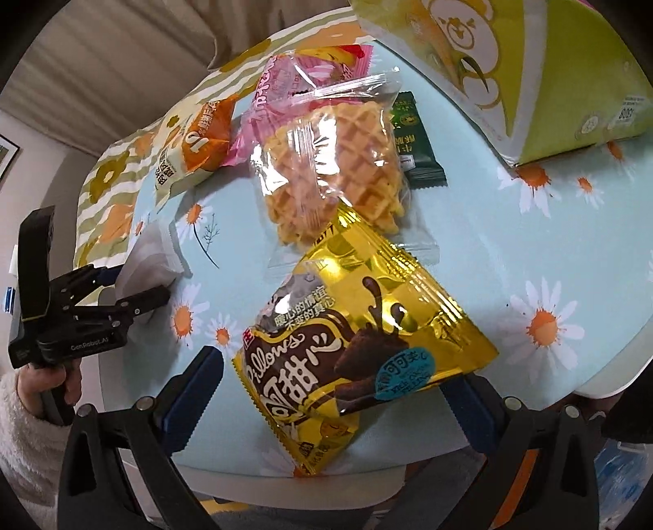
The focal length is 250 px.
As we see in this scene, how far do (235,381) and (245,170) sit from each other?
0.177 m

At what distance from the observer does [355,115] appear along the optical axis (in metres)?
0.109

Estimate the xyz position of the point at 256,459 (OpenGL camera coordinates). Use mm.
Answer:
(-44, -115, -123)

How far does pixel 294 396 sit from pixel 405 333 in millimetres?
46

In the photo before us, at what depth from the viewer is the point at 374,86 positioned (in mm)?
115

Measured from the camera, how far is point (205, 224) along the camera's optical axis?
8.03 inches

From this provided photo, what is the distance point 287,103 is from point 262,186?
6.1 centimetres

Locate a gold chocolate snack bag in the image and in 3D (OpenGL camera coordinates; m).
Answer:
[359, 347], at (0.011, -0.023, -0.080)

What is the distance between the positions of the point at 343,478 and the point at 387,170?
0.536 ft

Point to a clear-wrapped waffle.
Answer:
[339,163]

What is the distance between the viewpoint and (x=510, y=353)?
94 mm

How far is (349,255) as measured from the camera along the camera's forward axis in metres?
0.095

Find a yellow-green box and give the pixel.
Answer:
(551, 69)

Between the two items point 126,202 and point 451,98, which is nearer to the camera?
point 451,98

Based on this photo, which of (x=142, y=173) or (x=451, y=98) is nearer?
(x=451, y=98)

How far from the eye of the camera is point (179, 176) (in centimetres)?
19.0

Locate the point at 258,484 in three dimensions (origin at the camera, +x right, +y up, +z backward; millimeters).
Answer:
(-43, -130, -112)

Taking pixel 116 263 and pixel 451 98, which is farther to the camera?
pixel 116 263

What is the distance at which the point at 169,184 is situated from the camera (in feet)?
0.637

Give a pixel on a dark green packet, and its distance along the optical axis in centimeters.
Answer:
(416, 143), 14.1 centimeters

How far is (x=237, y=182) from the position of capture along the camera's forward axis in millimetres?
204
